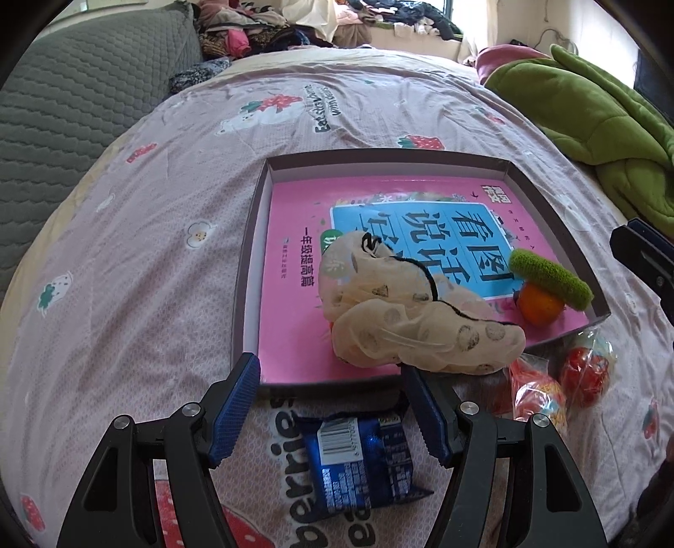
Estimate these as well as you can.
Tell me the distance between the camera and the blue snack packet at pixel (357, 460). Answer: Approximately 10.9 centimetres.
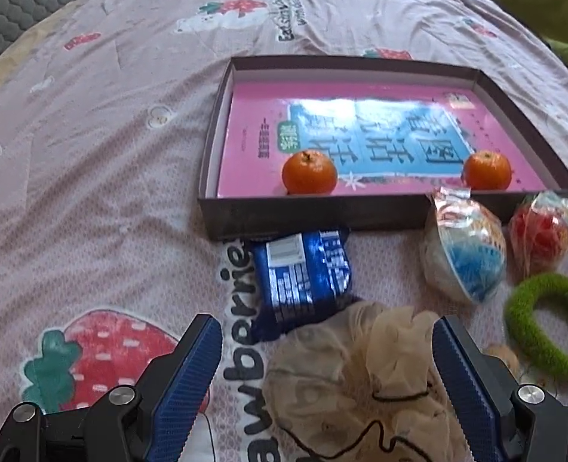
Tell me the distance between the camera and the strawberry-print bedspread at pixel (38, 149). Answer: Approximately 30.7 centimetres.
